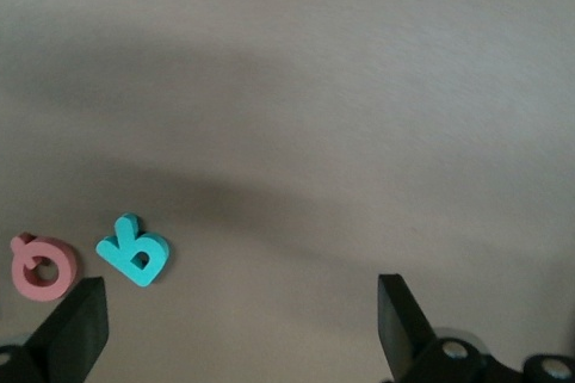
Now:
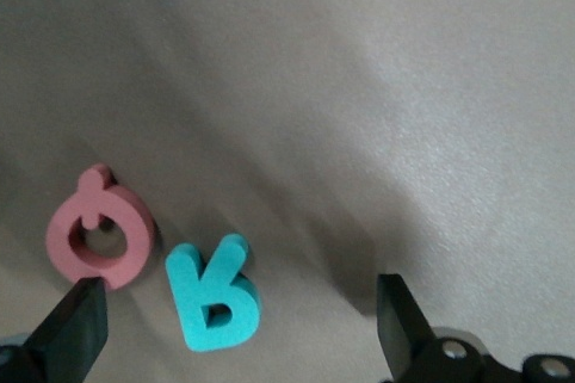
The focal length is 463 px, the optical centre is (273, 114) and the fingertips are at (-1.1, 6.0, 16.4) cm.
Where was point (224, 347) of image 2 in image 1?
[158, 273]
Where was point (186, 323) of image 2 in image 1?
[130, 274]
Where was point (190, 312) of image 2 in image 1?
[127, 267]
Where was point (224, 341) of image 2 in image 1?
[155, 270]
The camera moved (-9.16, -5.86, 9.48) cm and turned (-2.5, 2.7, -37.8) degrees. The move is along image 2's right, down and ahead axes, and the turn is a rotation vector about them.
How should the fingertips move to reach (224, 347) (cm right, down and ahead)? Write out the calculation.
Same point in image 1: (158, 273)
Lens distortion: small
With the camera's turn undone = (158, 273) rotated by (2.5, -2.7, 37.8) degrees = (69, 144)
Shift in y = 144 − 347 = -203 px
Pixels from centre = 144 − 114 = 30 px
Depth = (focal length × move down − pixels from centre × move ahead) / shift = (463 × (-5.86) − 30 × 9.48) / (-203) = (-2713.18 − 284.4) / (-203) = -2997.58 / (-203) = 14.8 cm
Right of the camera = (x − centre x) × depth / focal length = (224 − 273) × 14.8 / 463 = -1.6 cm
Down from the camera = (y − centre y) × depth / focal length = (347 − 114) × 14.8 / 463 = 7.4 cm
Offset = (right, down, depth) − fingertips = (-1.6, 7.4, 14.8) − (-1.1, 6.0, 16.4) = (-0.5, 1.4, -1.6) cm
Between the fingers? maybe
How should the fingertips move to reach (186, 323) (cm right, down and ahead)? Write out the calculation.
Same point in image 1: (130, 274)
Lens distortion: small
With the camera's turn undone = (130, 274) rotated by (2.5, -2.7, 37.8) degrees = (46, 127)
Shift in y = 127 − 323 = -196 px
Pixels from centre = 127 − 114 = 13 px
Depth = (focal length × move down − pixels from centre × move ahead) / shift = (463 × (-5.86) − 13 × 9.48) / (-196) = (-2713.18 − 123.24) / (-196) = -2836.42 / (-196) = 14.5 cm
Right of the camera = (x − centre x) × depth / focal length = (186 − 273) × 14.5 / 463 = -2.7 cm
Down from the camera = (y − centre y) × depth / focal length = (323 − 114) × 14.5 / 463 = 6.5 cm
Offset = (right, down, depth) − fingertips = (-2.7, 6.5, 14.5) − (-1.1, 6.0, 16.4) = (-1.6, 0.5, -1.9) cm
Between the fingers? yes
